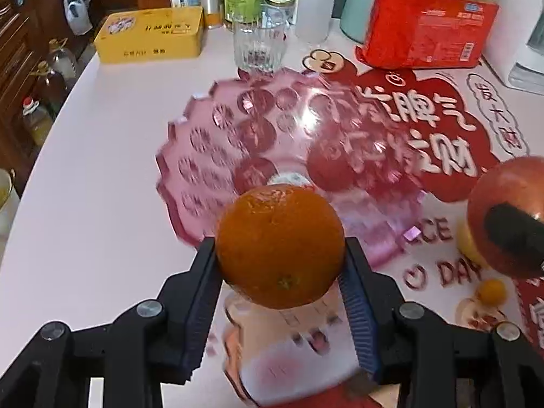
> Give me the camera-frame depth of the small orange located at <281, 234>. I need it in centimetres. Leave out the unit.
9.8
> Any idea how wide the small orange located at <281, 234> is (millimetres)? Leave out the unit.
41
